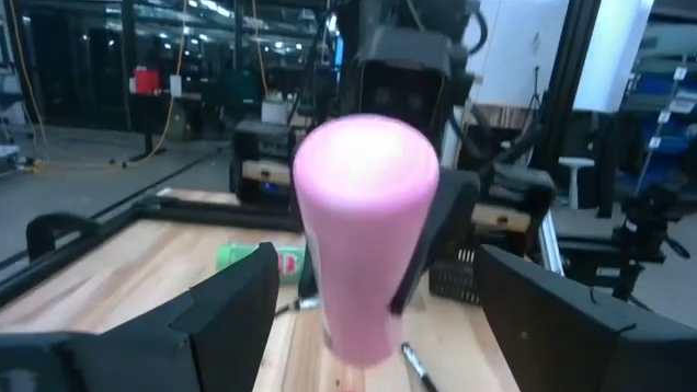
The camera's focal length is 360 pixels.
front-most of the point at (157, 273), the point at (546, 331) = point at (546, 331)
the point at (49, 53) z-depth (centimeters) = 359.6
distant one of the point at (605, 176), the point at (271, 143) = point at (605, 176)
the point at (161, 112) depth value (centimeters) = 348.9
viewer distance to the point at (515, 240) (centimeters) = 21.6
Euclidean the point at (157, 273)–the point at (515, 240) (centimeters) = 45.9
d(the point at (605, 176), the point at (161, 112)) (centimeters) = 380.6
